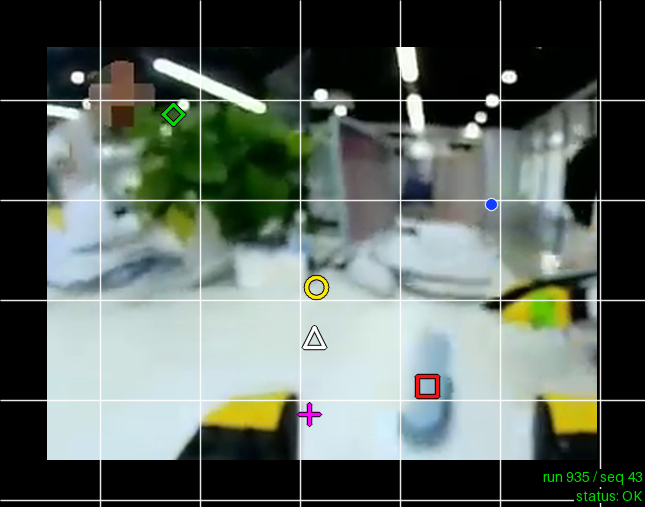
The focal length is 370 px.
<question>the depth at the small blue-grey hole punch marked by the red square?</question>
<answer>7.2 inches</answer>
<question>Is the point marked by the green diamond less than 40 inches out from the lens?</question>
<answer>Yep</answer>
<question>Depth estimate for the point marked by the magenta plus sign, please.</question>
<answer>8.9 inches</answer>
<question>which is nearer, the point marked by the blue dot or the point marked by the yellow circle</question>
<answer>The point marked by the yellow circle</answer>
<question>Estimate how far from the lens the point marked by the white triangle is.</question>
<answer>13.9 inches</answer>
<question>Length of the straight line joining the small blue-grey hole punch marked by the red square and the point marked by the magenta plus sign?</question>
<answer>3.3 inches</answer>
